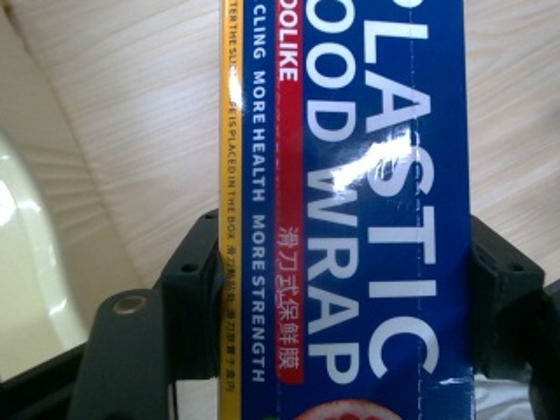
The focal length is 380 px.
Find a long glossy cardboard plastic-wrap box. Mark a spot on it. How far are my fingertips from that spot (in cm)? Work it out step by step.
Where the fingertips would meet: pixel (330, 231), depth: about 11.2 cm
Long glossy cardboard plastic-wrap box: pixel (345, 235), depth: about 8.0 cm
Ahead = object depth - fingertip depth = 8.0 - 11.2 = -3.2 cm
Right of the fingertips: about 0.0 cm
Down from the fingertips: about -0.1 cm
Total distance = sqrt(ahead^2 + right^2 + down^2) = sqrt((-3.2)^2 + 0.0^2 + (-0.1)^2) = 3.2 cm
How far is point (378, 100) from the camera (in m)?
0.084
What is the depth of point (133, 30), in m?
0.279
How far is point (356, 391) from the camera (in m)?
0.077
